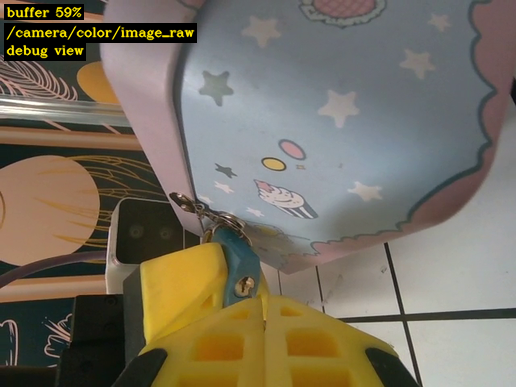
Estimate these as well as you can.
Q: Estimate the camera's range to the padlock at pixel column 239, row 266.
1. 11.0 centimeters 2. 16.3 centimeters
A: 1. 11.0 centimeters
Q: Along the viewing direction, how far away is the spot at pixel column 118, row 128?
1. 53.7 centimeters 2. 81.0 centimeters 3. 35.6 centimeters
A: 2. 81.0 centimeters
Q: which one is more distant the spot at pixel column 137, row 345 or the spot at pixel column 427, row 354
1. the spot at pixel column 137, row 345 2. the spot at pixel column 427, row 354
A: 2. the spot at pixel column 427, row 354
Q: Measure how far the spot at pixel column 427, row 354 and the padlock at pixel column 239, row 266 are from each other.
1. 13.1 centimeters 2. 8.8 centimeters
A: 1. 13.1 centimeters
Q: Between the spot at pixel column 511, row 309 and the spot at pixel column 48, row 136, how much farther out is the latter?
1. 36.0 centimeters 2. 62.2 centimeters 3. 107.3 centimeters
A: 2. 62.2 centimeters
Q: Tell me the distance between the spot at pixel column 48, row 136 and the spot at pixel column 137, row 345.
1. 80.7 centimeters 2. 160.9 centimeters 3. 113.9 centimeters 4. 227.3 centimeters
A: 1. 80.7 centimeters
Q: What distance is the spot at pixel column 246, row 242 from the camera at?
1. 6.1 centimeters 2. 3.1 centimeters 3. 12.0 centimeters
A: 3. 12.0 centimeters
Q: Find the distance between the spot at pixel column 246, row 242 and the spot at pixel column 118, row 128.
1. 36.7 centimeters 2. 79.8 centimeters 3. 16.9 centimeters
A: 2. 79.8 centimeters
